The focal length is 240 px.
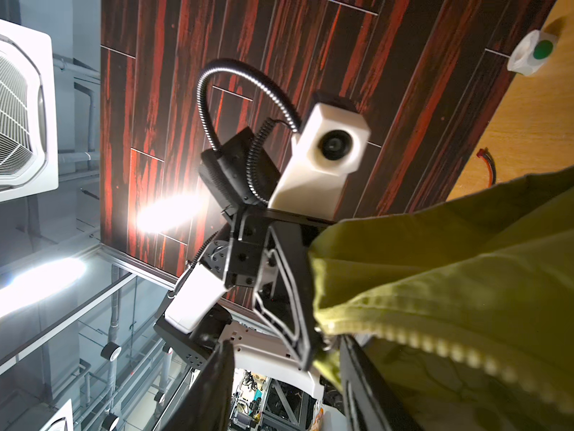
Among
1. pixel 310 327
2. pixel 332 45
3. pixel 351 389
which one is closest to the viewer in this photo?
pixel 351 389

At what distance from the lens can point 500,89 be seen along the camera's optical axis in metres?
0.509

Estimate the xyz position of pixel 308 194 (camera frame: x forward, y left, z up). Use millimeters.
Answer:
(172, -16, 14)

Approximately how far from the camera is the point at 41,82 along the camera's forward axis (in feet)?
4.917

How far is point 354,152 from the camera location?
147 mm

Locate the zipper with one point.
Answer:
(435, 343)

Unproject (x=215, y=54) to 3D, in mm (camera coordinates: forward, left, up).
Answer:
(590, 177, 372)

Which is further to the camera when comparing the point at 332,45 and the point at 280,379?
the point at 332,45

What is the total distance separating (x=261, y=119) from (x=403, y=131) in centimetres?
34.5

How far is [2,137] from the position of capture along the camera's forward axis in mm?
1401

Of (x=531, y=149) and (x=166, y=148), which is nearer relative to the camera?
(x=531, y=149)

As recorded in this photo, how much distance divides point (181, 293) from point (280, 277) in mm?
238

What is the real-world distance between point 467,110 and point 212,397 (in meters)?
0.676

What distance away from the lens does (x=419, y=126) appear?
1.835ft

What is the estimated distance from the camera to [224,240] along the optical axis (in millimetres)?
274

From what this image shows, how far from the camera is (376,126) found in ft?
1.889

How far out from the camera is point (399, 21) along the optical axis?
505 mm

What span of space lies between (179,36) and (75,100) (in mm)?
2171
